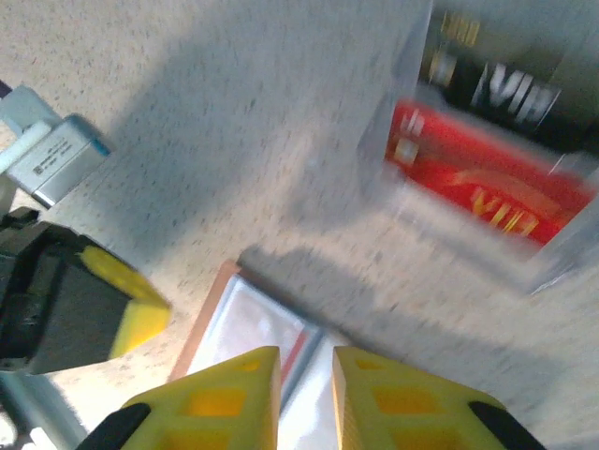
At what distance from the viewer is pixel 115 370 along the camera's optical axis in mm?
294

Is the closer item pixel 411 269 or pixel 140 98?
pixel 411 269

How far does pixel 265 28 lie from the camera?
254 mm

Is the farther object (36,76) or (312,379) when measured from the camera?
(36,76)

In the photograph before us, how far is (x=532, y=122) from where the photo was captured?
14.7 centimetres

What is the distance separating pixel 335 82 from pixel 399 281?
128mm

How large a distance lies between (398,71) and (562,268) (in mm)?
137

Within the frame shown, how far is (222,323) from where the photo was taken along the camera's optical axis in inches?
9.40

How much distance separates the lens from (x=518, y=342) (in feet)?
0.599

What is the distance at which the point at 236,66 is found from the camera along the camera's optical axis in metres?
0.262

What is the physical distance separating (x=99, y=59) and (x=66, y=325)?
0.834 ft

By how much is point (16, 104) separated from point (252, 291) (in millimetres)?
152

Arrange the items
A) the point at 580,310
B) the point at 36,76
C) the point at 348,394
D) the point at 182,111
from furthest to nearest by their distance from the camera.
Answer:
the point at 36,76, the point at 182,111, the point at 580,310, the point at 348,394

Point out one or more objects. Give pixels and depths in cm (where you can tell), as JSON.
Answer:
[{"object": "card holder", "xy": [253, 324], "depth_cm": 22.8}, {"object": "red card", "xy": [486, 183], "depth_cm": 16.3}, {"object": "clear tray", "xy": [562, 267]}, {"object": "dark card", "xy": [505, 79], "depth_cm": 14.8}]

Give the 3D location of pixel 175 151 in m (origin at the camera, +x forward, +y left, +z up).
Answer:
(0.281, 0.096, 0.059)

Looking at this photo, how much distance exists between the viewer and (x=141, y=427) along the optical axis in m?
0.057

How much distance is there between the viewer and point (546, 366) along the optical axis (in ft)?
0.582

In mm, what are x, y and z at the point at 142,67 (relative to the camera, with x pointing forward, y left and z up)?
(301, 131, 134)
